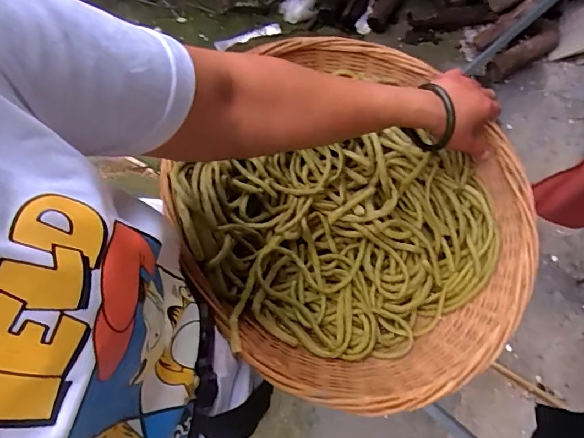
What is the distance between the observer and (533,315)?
1.366 metres

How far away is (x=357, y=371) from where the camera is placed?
47.4 cm

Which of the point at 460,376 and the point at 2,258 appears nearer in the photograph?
the point at 2,258

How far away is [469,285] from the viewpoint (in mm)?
506

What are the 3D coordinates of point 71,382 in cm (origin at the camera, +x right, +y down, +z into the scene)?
(-9.2, 6.8, 18.6)

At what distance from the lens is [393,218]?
0.528m

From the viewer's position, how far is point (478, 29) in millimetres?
1836

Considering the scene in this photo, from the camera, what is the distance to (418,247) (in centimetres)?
53.2

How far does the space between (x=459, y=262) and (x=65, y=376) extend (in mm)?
447

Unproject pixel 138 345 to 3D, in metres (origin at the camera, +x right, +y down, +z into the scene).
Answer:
(-0.083, 0.069, 0.240)

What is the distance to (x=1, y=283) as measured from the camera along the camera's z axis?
168 millimetres

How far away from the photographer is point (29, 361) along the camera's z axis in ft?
0.573

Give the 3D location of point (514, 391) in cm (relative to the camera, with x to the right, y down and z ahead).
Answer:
(68.1, 52.5, 130.1)

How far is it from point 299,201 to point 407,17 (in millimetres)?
1759

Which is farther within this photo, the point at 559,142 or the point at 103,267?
the point at 559,142

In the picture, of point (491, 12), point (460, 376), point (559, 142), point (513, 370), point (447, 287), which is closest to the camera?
point (460, 376)

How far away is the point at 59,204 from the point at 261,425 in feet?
4.113

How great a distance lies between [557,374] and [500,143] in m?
1.156

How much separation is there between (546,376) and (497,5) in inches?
60.10

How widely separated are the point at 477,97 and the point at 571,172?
0.825m

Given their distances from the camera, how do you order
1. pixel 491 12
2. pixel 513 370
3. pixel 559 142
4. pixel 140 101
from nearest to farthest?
1. pixel 140 101
2. pixel 513 370
3. pixel 559 142
4. pixel 491 12

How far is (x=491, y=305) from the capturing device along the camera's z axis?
0.480 meters

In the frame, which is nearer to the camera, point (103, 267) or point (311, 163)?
point (103, 267)
